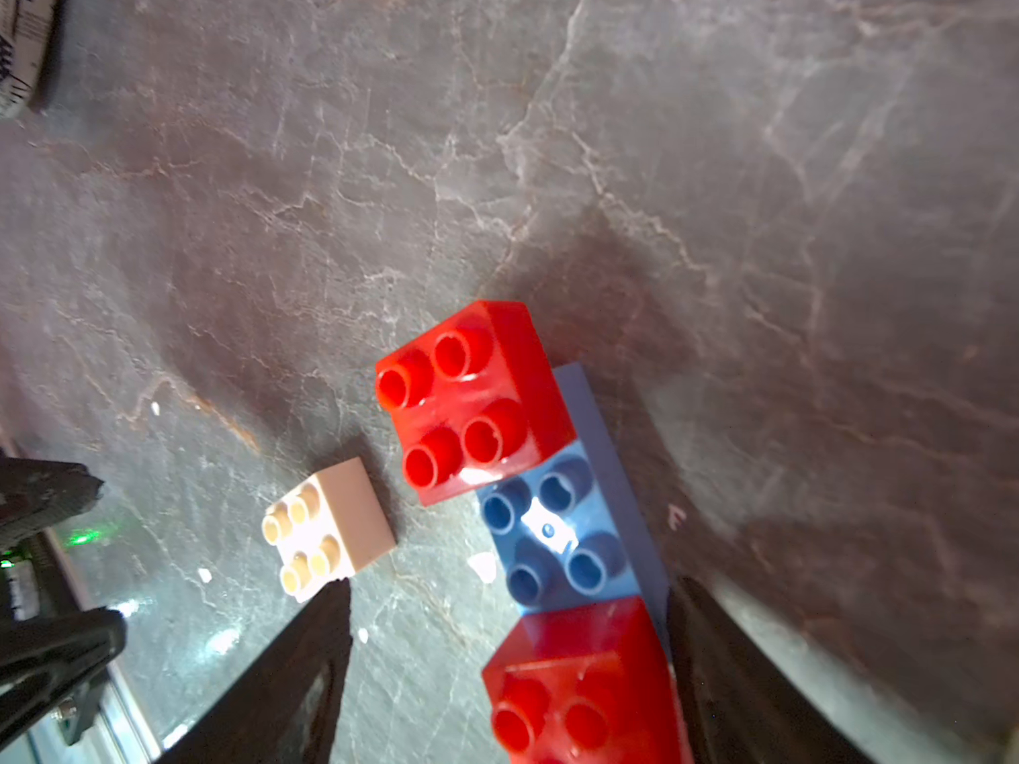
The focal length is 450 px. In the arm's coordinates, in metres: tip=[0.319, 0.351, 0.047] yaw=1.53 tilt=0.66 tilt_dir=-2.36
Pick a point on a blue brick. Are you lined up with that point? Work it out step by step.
Blue brick: pixel (561, 516)
Where the gripper would land, going straight down: (522, 592)
Error right in the image ≈ 0.007 m
Error up in the image ≈ 0.016 m
Image right, in the arm's axes = (cos(yaw), sin(yaw)) = (cos(1.53), sin(1.53)) = (0.041, 0.999)
Image up, in the arm's axes = (-sin(yaw), cos(yaw)) = (-0.999, 0.041)
Move = error right × image right + error up × image up = 0.007 × (0.041, 0.999) + 0.016 × (-0.999, 0.041) = (-0.016, 0.008) m
New position = tip + move = (0.319, 0.351) + (-0.016, 0.008) = (0.303, 0.359) m
Length of the move = √((-0.016)² + 0.008²) = 0.018 m
Lined up (within 0.02 m)? 0.018 < 0.02, so yes
